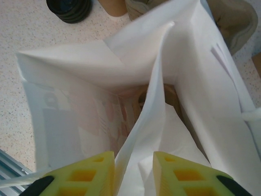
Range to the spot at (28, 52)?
9.8cm
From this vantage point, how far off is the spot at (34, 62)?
10.2cm
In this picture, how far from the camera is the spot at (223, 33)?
27.4cm
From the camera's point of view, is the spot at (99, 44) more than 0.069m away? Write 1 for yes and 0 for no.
1
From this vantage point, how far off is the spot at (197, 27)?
8.9cm
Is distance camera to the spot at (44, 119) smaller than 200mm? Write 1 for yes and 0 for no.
1
